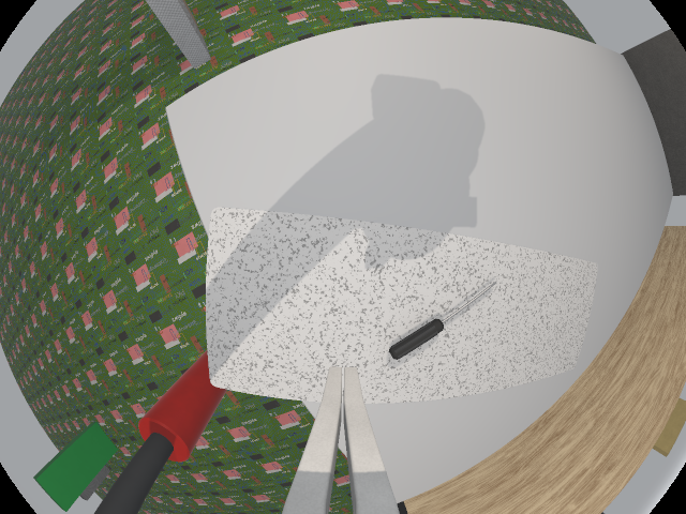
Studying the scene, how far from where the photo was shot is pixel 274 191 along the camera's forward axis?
234 millimetres

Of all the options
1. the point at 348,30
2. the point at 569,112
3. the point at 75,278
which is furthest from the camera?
the point at 75,278

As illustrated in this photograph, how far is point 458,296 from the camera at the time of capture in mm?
258

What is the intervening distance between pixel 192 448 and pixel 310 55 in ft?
1.79

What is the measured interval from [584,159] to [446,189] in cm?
34.0

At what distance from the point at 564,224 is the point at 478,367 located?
0.25 meters

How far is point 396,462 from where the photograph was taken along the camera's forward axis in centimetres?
27.1

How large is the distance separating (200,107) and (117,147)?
1.33 metres

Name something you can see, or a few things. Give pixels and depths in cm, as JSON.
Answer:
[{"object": "screwdriver", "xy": [424, 333], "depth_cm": 24.1}]

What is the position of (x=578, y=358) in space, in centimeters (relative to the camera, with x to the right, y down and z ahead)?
(45.4, 19.5, 29.7)

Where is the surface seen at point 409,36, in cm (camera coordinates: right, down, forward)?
(9.0, -29.5, 23.3)

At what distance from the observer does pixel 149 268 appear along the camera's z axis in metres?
0.94

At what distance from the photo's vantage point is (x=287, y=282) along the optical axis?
24.0 centimetres

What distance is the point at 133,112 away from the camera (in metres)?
0.86

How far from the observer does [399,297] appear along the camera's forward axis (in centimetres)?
25.1

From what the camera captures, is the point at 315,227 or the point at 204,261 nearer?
the point at 315,227

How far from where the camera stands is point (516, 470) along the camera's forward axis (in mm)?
318

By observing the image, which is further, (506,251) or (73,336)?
(73,336)
